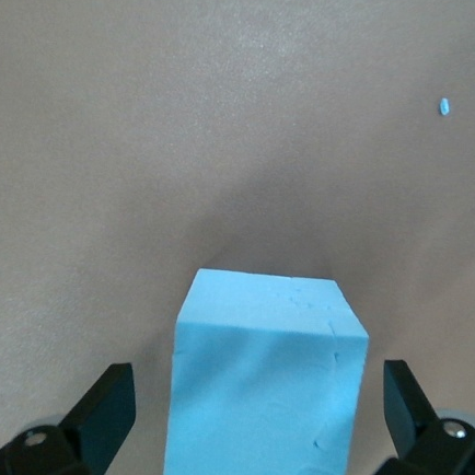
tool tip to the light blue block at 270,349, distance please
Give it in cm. 4.0 cm
